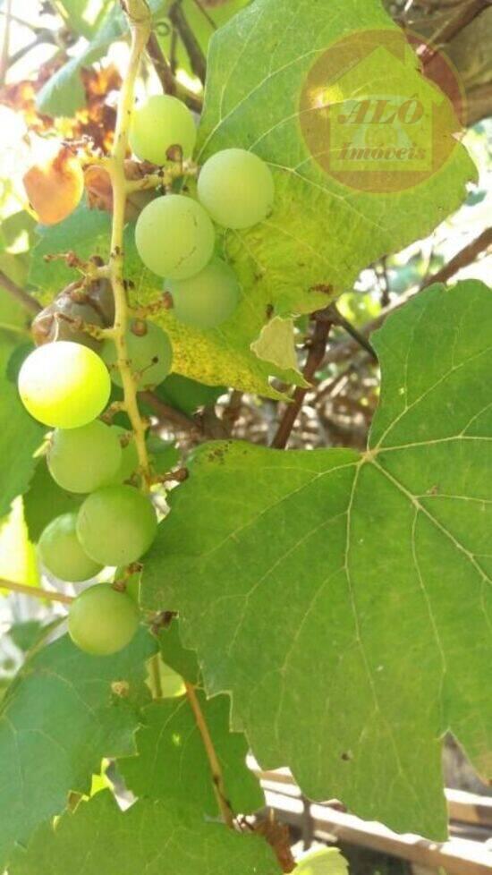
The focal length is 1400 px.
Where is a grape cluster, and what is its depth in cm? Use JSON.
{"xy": [91, 454], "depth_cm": 26.2}
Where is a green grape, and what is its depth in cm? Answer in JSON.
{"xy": [63, 385], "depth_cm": 23.9}
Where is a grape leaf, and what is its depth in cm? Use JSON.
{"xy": [188, 757], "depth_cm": 33.6}
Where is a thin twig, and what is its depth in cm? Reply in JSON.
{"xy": [212, 759], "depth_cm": 32.8}
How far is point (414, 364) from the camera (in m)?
0.279
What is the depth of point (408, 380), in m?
0.280
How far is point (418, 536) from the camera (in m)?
0.270
